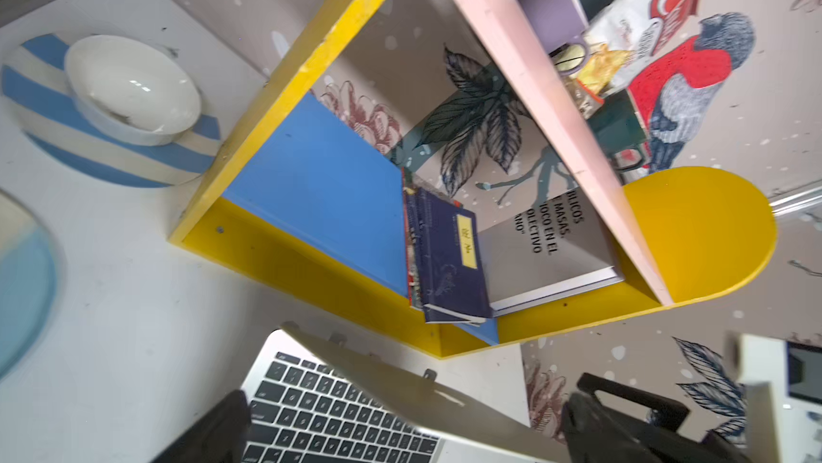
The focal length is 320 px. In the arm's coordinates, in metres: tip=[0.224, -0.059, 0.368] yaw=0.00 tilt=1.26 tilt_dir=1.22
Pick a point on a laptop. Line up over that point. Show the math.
Laptop: pixel (353, 424)
Spot straight below the gripper: (120, 456)
Error right in the picture ≈ 0.183 m
Error up in the picture ≈ 0.030 m
Picture right, in the arm's axes = (cos(yaw), sin(yaw)) = (cos(0.00), sin(0.00)) = (1.000, 0.000)
Picture up, in the arm's axes = (-sin(yaw), cos(yaw)) = (0.000, 1.000)
Move = error right · picture right + error up · picture up = 0.183 · (1.000, 0.000) + 0.030 · (0.000, 1.000) = (0.183, 0.030) m
Goal = tip + move = (0.224, -0.059) + (0.183, 0.030) = (0.407, -0.029) m
Length of the move = √(0.183² + 0.030²) = 0.185 m
Lined up to begin with (within 0.02 m)? 0.185 ≥ 0.02, so no
